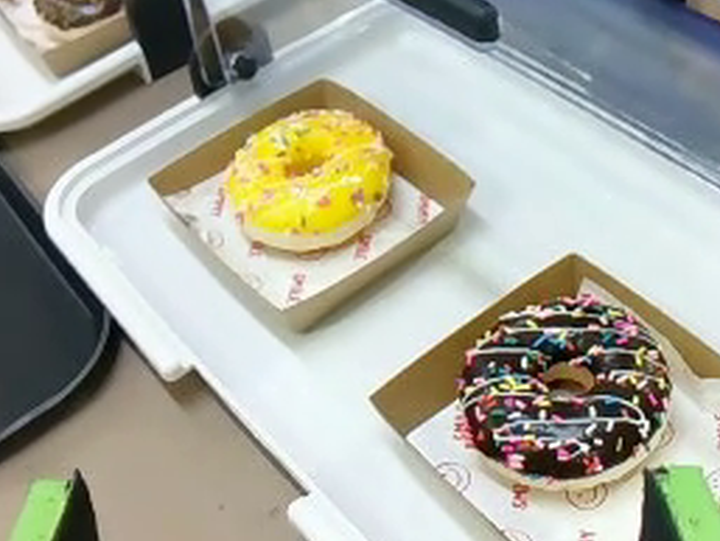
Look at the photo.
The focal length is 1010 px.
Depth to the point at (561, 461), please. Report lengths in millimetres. It's 416 millimetres away.
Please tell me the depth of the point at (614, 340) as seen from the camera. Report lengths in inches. About 17.3 inches from the camera.
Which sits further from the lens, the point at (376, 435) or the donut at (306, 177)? The donut at (306, 177) is further away.
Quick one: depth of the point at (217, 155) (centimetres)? 59.5 centimetres, roughly.
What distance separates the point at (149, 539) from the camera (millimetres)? Around 458 millimetres.
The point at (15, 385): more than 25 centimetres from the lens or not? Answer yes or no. yes
